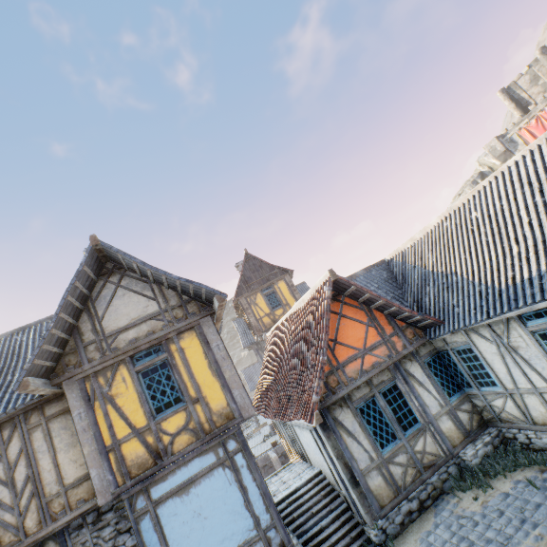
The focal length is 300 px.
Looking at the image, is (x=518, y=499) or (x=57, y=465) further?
(x=57, y=465)

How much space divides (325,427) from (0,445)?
27.3ft

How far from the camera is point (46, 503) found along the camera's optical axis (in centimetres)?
723

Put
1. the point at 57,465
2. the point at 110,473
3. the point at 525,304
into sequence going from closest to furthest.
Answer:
the point at 525,304 < the point at 110,473 < the point at 57,465

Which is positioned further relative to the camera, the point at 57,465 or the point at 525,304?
the point at 57,465

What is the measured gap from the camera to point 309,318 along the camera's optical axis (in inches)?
377

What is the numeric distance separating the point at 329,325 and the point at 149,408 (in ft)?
16.8

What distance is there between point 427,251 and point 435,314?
234 centimetres

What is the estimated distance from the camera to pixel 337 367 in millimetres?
8376

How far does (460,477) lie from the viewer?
27.2 feet

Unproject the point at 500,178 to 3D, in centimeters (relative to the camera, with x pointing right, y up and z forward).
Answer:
(590, 247, 813)

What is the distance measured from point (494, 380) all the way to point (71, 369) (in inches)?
439

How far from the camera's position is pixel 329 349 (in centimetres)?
855

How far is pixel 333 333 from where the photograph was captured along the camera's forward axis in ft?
28.8

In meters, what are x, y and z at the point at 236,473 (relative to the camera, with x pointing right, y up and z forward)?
(-0.92, -4.96, 7.53)

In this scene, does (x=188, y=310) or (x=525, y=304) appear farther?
(x=188, y=310)

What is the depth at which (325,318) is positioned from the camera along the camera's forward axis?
320 inches

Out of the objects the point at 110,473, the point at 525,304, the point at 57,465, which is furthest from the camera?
the point at 57,465

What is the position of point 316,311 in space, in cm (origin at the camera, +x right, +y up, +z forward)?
(123, -113, 887)

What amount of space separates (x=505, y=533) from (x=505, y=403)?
324 centimetres

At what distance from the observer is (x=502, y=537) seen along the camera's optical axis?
20.1ft

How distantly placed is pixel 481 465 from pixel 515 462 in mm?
750

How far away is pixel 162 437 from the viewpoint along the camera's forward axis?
24.8 ft
